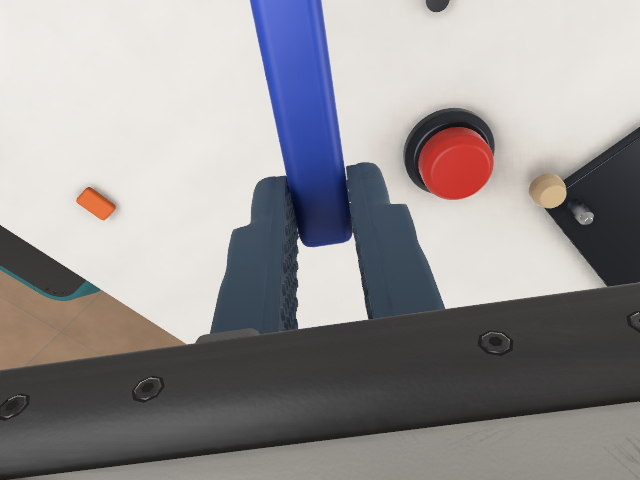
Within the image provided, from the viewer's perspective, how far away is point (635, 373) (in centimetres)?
6.3

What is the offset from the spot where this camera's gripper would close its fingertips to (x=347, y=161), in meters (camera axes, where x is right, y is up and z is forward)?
(0.022, 0.050, 0.244)

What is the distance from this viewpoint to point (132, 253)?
450 millimetres

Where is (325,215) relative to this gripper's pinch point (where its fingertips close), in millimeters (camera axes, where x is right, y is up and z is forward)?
(2, -6, -7)

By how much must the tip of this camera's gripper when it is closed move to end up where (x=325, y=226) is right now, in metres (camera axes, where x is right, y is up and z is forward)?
(0.002, -0.010, -0.005)

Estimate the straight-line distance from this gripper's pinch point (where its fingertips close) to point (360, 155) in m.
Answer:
0.25

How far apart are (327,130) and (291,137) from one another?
0.01 meters

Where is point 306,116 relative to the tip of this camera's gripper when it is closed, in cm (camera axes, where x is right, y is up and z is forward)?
(-0.4, 2.0, -2.5)

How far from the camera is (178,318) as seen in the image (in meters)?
0.49

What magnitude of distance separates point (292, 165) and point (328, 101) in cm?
2.2

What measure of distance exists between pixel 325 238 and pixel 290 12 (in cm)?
6.8

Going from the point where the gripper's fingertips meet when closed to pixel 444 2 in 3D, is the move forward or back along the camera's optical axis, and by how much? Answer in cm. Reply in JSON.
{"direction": "forward", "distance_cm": 17.1}

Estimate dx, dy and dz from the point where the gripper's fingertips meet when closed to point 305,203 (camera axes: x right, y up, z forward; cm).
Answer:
(-0.5, -0.3, -1.0)

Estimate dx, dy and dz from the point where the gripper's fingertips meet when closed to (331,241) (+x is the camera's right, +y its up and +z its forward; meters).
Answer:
(0.004, -0.015, -0.001)

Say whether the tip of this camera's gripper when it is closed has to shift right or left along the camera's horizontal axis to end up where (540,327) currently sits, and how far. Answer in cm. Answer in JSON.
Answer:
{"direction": "right", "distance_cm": 3.1}

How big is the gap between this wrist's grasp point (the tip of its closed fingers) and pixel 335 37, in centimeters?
23.2

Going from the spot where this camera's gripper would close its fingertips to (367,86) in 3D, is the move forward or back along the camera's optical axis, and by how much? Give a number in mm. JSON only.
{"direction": "forward", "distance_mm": 212}

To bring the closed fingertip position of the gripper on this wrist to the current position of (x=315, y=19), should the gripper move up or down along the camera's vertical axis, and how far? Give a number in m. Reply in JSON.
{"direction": "up", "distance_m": 0.041}

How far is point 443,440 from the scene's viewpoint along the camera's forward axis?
58mm

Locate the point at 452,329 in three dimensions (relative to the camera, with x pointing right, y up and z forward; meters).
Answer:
(0.020, -0.013, 0.074)
